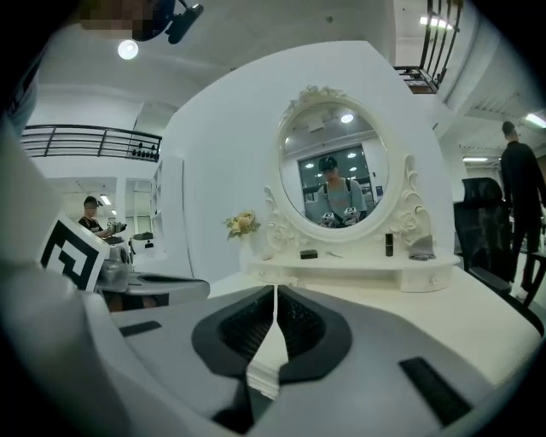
From where the picture was taken, the spot at (175, 265) is about 118.8 cm away.
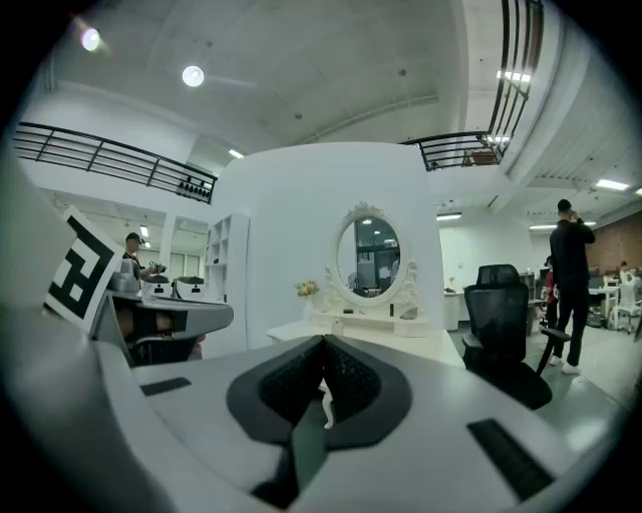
From where the picture was taken, the spot at (308, 158) is about 142.4 cm away.
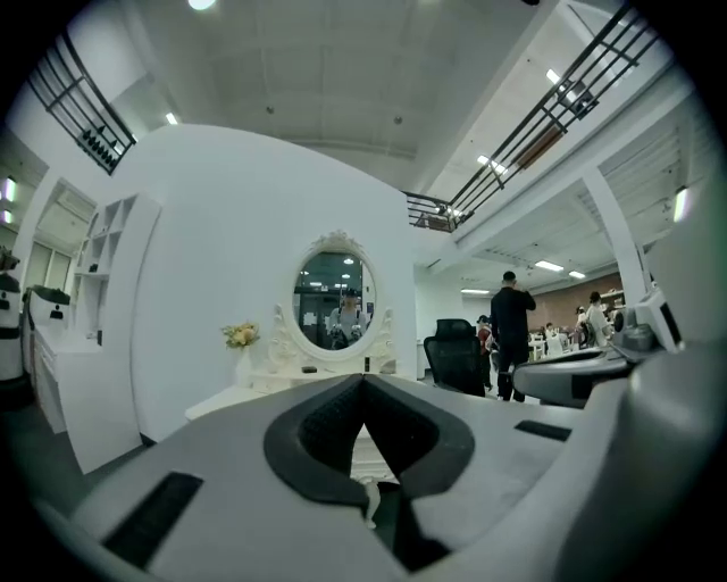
From where the picture was taken, the spot at (369, 211) is about 105.6 cm away.
